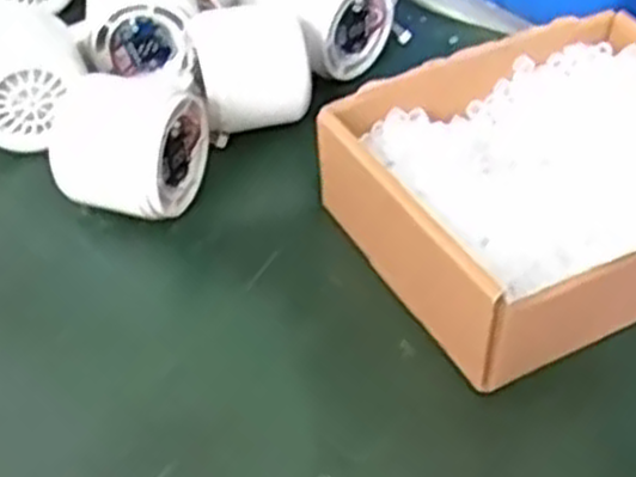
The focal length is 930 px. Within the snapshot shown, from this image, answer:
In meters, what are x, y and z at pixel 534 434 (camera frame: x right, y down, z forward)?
(0.080, 0.073, 0.340)

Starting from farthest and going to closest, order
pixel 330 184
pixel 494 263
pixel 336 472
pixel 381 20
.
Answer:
pixel 381 20
pixel 330 184
pixel 494 263
pixel 336 472

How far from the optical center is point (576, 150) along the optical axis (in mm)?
432

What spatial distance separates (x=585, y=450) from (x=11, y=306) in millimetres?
238

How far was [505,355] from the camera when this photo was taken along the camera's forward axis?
0.341 metres

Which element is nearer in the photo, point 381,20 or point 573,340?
point 573,340

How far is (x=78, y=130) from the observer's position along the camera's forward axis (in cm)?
41.2

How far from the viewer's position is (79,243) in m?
0.426

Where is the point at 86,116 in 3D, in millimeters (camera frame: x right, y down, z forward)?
(-101, -53, 411)

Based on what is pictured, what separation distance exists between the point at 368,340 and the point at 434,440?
5.7cm

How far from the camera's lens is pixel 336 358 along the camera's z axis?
14.63 inches

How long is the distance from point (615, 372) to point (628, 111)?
0.134 m

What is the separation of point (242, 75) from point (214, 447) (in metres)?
0.190

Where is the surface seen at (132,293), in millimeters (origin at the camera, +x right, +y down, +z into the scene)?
(-81, 24, 405)

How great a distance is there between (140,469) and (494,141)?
0.721 feet

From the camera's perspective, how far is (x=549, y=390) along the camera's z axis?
35.4 centimetres

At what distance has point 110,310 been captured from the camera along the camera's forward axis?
0.398 meters

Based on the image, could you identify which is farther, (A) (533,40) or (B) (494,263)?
(A) (533,40)

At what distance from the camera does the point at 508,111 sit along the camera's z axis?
1.442 ft

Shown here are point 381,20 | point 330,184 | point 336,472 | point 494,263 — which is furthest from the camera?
point 381,20

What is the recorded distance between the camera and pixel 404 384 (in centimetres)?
35.9

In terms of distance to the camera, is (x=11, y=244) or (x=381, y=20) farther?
(x=381, y=20)

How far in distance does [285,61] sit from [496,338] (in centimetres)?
18.9
